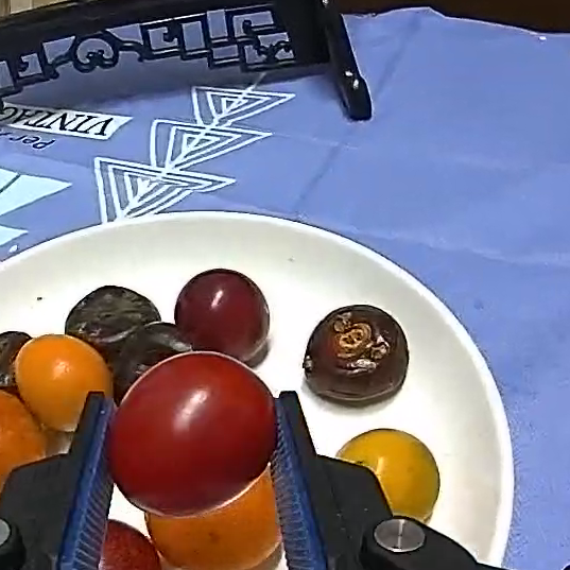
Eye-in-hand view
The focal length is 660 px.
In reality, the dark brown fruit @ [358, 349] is 4.0 cm wide.
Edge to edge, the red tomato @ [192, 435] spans 3.1 cm.
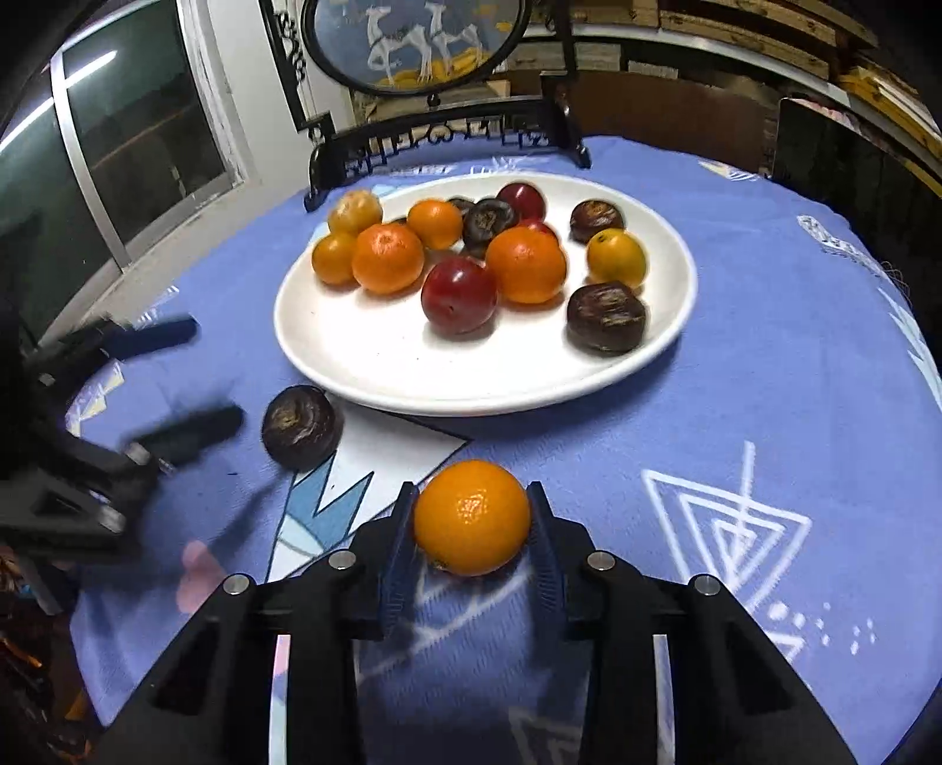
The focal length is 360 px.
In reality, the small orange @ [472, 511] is 3.6 cm wide.
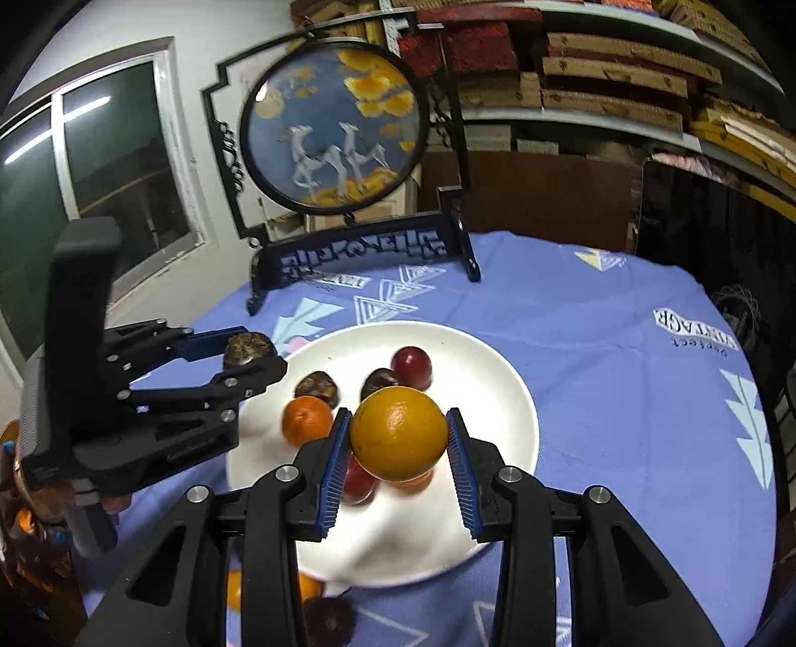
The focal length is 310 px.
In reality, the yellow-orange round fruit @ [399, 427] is 3.4 cm wide.
